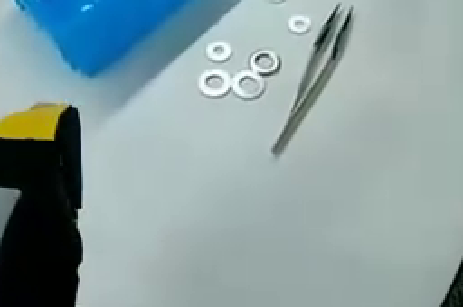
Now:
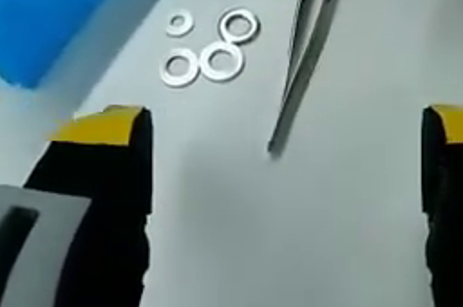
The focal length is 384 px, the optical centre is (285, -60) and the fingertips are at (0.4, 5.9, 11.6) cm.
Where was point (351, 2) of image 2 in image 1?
[349, 62]
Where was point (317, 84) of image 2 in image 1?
[314, 113]
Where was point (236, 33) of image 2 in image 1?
[262, 66]
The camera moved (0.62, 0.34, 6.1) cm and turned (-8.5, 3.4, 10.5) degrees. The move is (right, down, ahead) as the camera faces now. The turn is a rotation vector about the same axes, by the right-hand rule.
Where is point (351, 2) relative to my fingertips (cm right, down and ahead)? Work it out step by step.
In image 1: (349, 62)
Lens distortion: too large to triangulate
Estimated depth ≈ 17.9 cm
Right of the camera ≈ 3.2 cm
Down from the camera ≈ 3.0 cm
From the fingertips = (right, down, depth) − fingertips = (3.2, 3.0, 17.9) − (0.4, 5.9, 11.6) = (2.8, -2.9, 6.3) cm
Between the fingers? no
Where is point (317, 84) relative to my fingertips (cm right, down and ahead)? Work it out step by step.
In image 1: (314, 113)
Lens distortion: too large to triangulate
Estimated depth ≈ 14.9 cm
Right of the camera ≈ 1.3 cm
Down from the camera ≈ 5.9 cm
From the fingertips = (right, down, depth) − fingertips = (1.3, 5.9, 14.9) − (0.4, 5.9, 11.6) = (0.9, 0.0, 3.3) cm
Between the fingers? no
